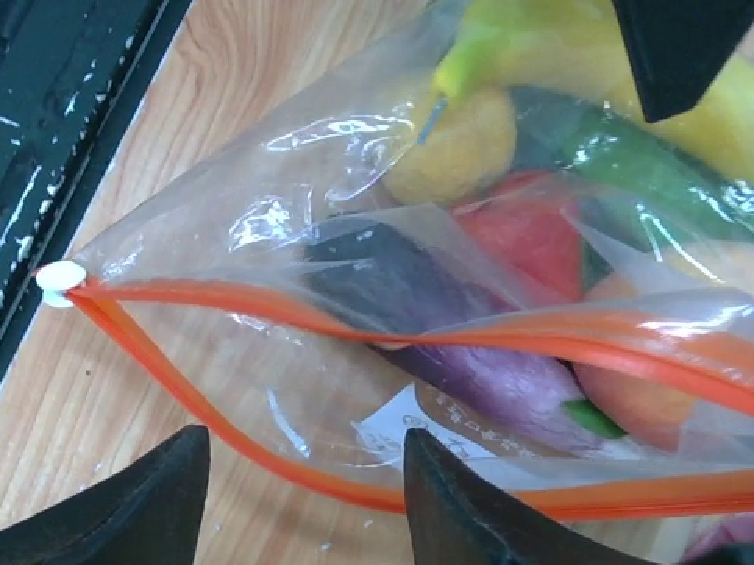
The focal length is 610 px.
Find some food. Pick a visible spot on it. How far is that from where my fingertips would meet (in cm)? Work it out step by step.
Where the fingertips would meet: pixel (304, 444), depth ≈ 14.9 cm
Food: pixel (465, 156), depth ≈ 23.6 cm
Forward = object depth - fingertip depth = 23.6 - 14.9 = 8.7 cm
Right of the fingertips ≈ 5.9 cm
Down from the fingertips ≈ -10.0 cm
Total distance = √(forward² + right² + down²) = √(8.7² + 5.9² + (-10.0)²) = 14.5 cm
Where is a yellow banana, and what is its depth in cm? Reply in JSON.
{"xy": [753, 130], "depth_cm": 21.0}
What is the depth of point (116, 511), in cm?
9.2
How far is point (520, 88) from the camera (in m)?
0.23
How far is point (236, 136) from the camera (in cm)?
26.1
